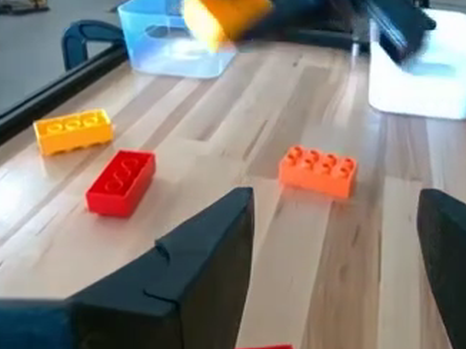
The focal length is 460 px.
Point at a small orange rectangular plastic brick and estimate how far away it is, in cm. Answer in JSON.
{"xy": [316, 170], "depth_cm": 40.2}
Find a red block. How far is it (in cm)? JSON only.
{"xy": [116, 192], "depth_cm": 35.4}
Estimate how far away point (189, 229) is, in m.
0.081
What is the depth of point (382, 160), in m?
0.458
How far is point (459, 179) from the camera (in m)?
0.438
